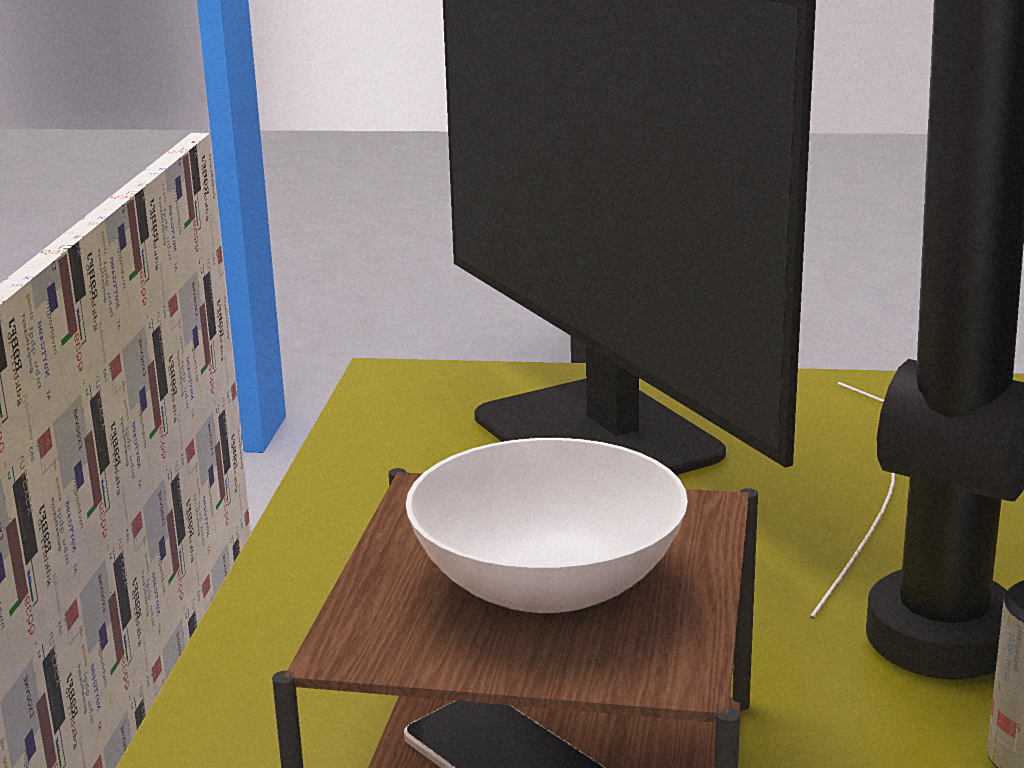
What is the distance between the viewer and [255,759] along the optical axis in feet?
3.427

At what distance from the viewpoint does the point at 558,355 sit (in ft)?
11.696

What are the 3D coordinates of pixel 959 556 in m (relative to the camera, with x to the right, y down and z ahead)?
(0.312, 0.120, 1.091)

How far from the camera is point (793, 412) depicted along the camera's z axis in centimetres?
120.6

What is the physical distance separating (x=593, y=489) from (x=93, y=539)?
56.4cm

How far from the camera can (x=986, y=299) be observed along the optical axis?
1.008 meters

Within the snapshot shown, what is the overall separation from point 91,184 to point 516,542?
4.327m

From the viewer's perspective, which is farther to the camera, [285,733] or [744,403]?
[744,403]

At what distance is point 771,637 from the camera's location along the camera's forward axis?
1165 millimetres

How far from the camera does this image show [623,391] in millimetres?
1459

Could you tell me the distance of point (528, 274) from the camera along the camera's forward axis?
5.063ft

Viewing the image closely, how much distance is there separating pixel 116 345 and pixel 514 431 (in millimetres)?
376

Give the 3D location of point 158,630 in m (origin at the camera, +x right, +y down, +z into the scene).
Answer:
(-0.343, 0.239, 1.516)

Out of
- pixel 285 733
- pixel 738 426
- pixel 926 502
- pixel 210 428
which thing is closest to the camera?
pixel 285 733

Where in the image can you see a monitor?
(640, 208)

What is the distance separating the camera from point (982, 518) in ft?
3.551

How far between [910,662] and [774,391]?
0.231 m

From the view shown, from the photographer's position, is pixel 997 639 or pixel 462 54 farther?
pixel 462 54
